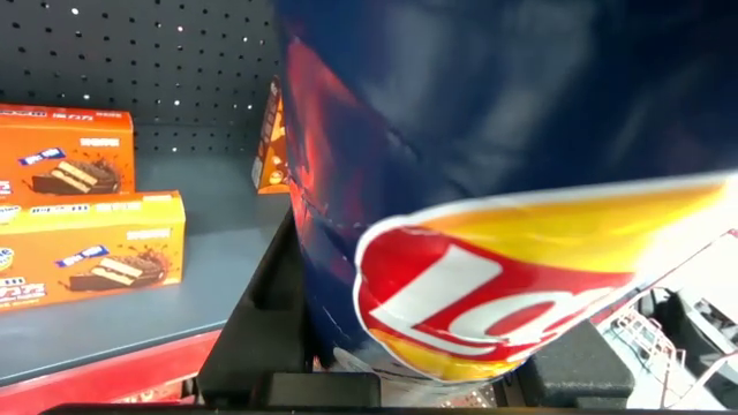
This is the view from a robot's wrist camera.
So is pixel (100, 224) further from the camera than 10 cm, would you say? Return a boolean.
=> True
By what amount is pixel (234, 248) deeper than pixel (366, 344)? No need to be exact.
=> ~38 cm.
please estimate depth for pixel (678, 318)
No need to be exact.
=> ~169 cm.
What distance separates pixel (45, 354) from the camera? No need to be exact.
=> ~31 cm.
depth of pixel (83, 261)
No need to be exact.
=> ~32 cm.
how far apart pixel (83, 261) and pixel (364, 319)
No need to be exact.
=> ~35 cm.
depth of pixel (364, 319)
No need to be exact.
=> ~6 cm.
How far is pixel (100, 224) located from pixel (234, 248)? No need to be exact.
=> ~16 cm.
